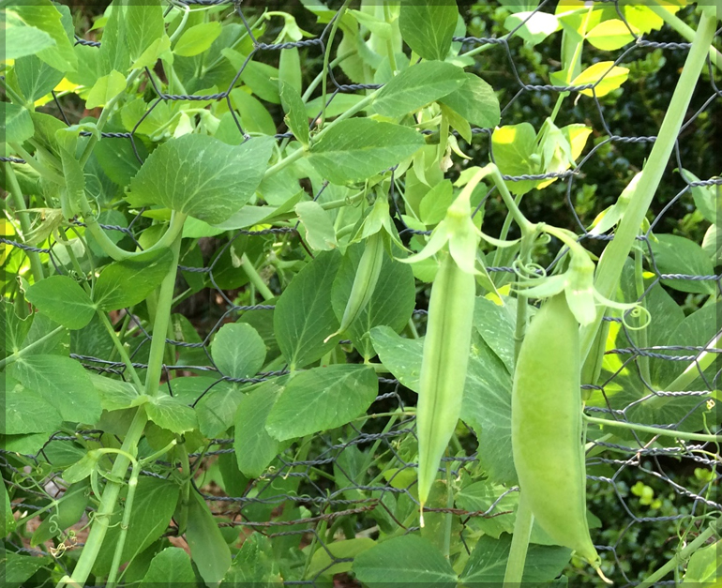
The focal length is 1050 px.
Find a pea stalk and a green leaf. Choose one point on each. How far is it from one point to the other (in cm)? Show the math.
Pea stalk: at (648, 176), depth ≈ 31.8 cm
Green leaf: at (202, 175), depth ≈ 34.5 cm
Gap in the image plane ≈ 13.9 cm
Depth gap = 34.5 - 31.8 = 2.7 cm
Straight-line distance = √(gap in the image plane² + depth gap²) = √(13.9² + 2.7²) = 14.2 cm
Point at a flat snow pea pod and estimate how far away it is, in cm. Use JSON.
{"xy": [553, 429], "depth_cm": 28.4}
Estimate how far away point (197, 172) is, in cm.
34.5
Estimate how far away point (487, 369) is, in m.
0.358
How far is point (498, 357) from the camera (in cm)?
36.4
